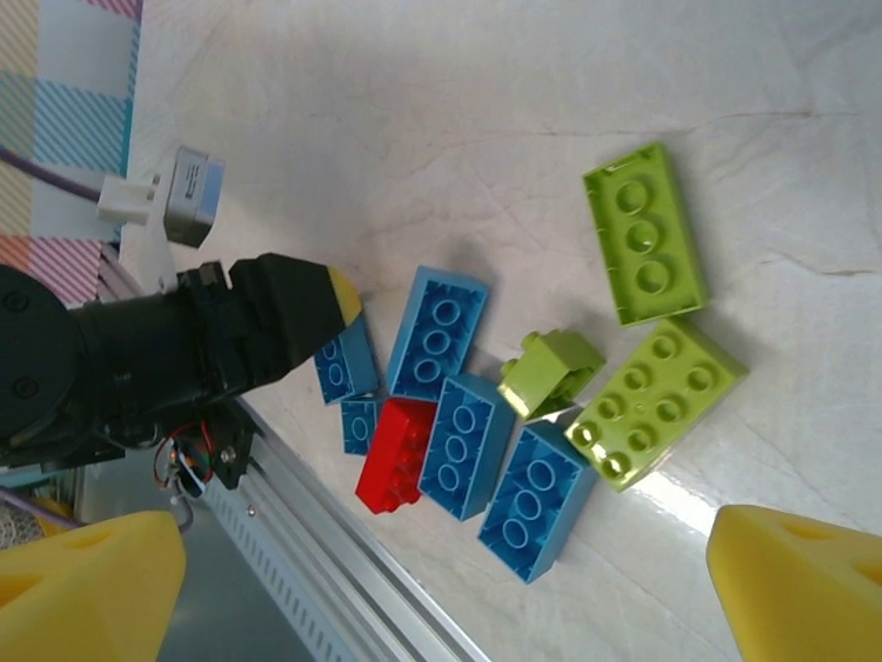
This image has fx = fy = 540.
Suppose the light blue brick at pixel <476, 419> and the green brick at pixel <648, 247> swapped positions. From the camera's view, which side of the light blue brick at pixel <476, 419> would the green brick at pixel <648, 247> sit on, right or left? Left.
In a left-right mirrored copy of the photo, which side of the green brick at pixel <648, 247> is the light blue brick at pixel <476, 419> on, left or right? Right.
